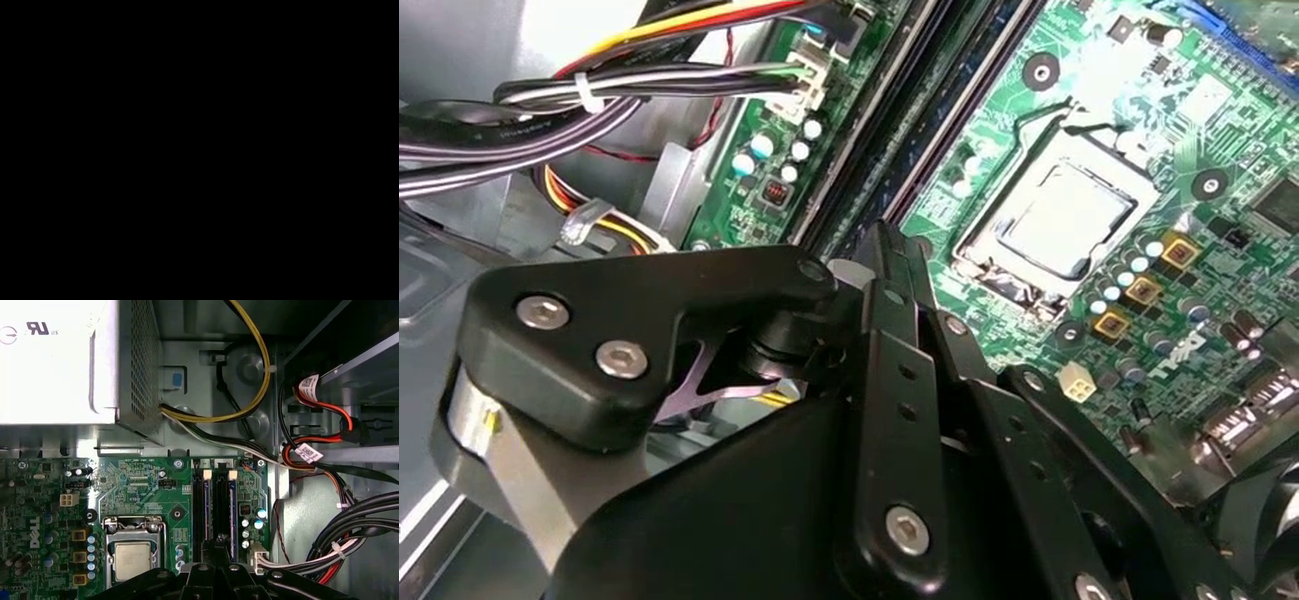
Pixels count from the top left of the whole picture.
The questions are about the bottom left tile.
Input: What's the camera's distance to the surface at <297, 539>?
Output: About 23.6 cm from the camera.
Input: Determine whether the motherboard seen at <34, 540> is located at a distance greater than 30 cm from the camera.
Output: no
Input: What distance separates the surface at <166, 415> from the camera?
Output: 20.7 cm or so.
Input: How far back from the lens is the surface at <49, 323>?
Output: Roughly 7.4 cm from the viewpoint.
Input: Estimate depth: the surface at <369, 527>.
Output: About 16.2 cm from the camera.
